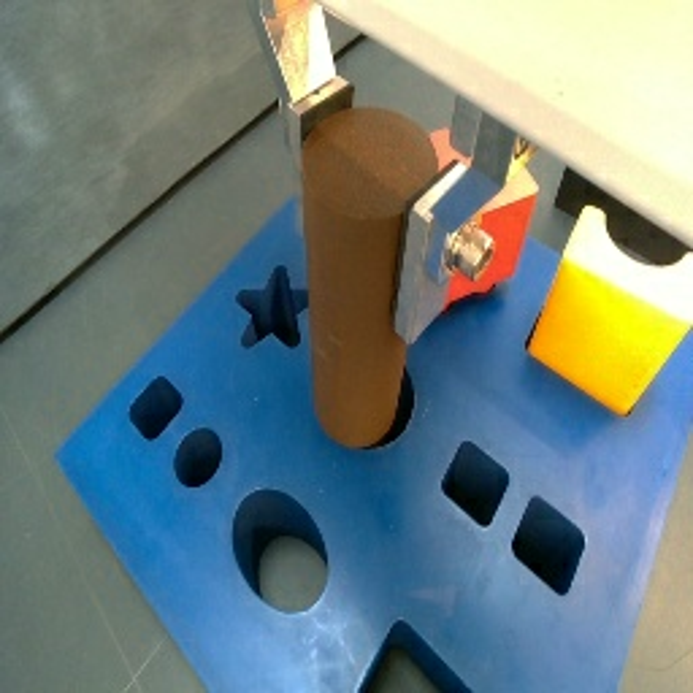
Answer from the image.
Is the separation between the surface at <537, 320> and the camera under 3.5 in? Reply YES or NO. NO.
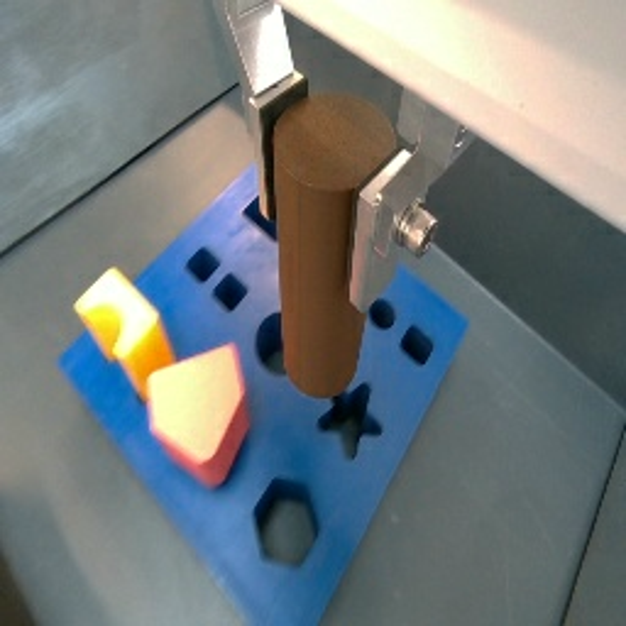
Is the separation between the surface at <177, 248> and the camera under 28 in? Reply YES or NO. YES.
